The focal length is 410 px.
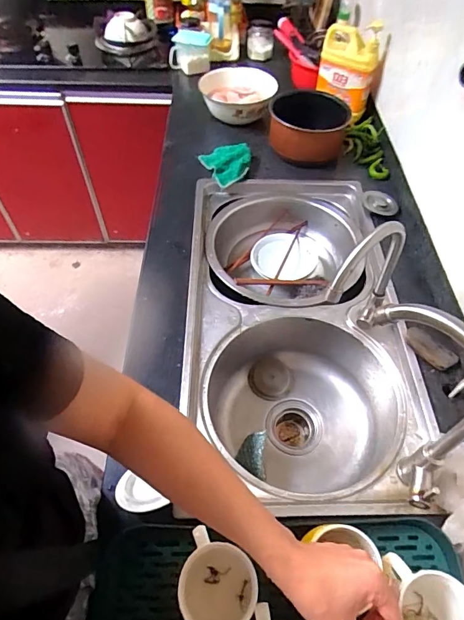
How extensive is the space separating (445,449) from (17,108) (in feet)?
4.956

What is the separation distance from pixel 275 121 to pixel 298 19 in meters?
0.660

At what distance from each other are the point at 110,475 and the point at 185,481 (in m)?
0.270

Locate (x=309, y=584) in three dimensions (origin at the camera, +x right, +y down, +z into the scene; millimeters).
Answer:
(63, 223, 329)

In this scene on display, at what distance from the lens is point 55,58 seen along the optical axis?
4.376ft

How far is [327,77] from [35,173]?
108.4 centimetres

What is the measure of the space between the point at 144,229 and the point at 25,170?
47.8cm

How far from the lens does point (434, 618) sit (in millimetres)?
462

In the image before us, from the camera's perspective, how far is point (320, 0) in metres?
1.300

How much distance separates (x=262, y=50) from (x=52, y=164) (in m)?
0.839

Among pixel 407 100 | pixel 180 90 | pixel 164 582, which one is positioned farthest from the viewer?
pixel 180 90

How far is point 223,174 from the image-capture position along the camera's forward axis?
3.189 feet

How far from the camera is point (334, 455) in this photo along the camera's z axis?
29.54 inches

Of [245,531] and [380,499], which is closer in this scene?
[245,531]

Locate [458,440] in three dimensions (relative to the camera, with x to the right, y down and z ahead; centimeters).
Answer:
(26.6, 15.4, 47.0)

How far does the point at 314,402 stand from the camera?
84.5 cm

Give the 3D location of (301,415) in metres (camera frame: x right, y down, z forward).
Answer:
(0.142, 0.216, 0.827)

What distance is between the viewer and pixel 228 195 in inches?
38.33

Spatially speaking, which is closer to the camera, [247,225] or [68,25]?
[247,225]

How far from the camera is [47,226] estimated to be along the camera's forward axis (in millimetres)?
1707

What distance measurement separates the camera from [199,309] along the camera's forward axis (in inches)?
30.21

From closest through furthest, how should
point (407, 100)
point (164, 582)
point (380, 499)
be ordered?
point (164, 582), point (380, 499), point (407, 100)
